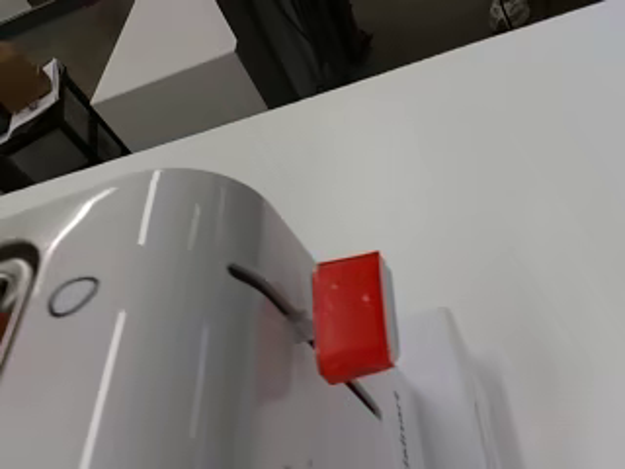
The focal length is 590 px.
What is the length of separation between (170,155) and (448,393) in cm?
41.0

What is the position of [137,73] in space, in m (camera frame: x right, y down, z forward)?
(-0.408, -0.371, 1.372)

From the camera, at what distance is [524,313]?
35.4 centimetres

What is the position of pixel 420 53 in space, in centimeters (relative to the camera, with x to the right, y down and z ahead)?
(32.1, -55.1, 181.3)

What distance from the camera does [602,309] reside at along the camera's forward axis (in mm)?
337

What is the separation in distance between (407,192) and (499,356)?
0.15 m

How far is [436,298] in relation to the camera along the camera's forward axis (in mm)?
383

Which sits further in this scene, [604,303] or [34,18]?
[34,18]

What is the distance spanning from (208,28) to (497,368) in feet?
3.98

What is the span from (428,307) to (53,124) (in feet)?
5.54

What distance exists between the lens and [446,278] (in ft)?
1.28

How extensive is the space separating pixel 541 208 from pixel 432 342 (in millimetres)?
143

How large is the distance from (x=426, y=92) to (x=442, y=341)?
270 millimetres

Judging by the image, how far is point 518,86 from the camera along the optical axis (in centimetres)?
46.9

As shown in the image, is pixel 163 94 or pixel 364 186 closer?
pixel 364 186

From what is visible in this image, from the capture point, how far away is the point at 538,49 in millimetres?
486

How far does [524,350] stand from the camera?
34.0cm

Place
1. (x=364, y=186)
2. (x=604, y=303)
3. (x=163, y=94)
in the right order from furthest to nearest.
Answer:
(x=163, y=94)
(x=364, y=186)
(x=604, y=303)

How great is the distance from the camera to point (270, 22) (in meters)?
1.25

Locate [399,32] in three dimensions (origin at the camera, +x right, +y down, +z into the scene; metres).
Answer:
(0.271, -0.654, 1.924)

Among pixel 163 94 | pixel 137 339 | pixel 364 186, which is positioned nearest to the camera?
pixel 137 339

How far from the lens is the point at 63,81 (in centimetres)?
190.4

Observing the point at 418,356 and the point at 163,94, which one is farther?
the point at 163,94
